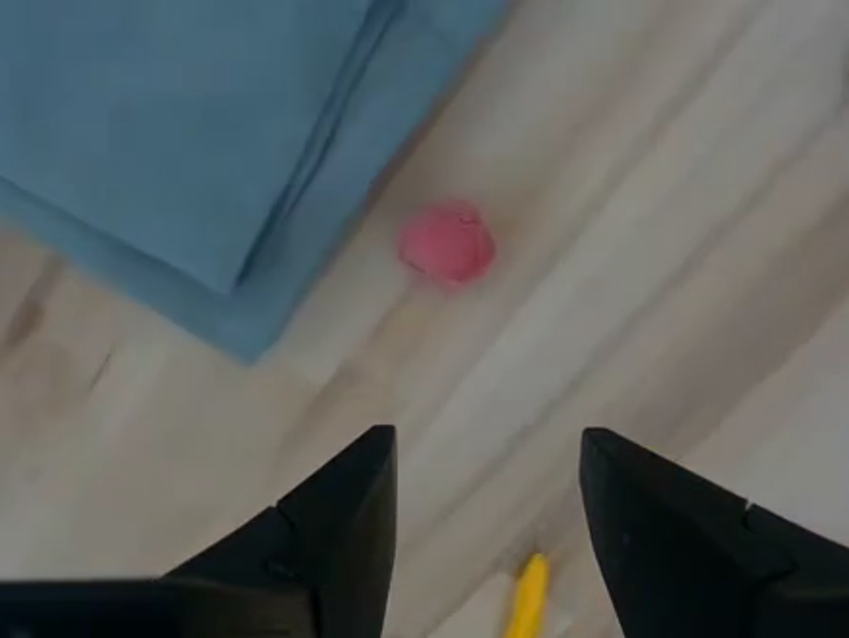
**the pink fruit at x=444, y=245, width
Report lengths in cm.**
My estimate is 2.6 cm.

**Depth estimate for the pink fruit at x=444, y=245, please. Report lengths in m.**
Its depth is about 0.183 m.

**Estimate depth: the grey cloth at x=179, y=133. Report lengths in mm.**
Estimated at 169 mm.

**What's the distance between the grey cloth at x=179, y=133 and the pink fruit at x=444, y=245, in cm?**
Approximately 7.9 cm.

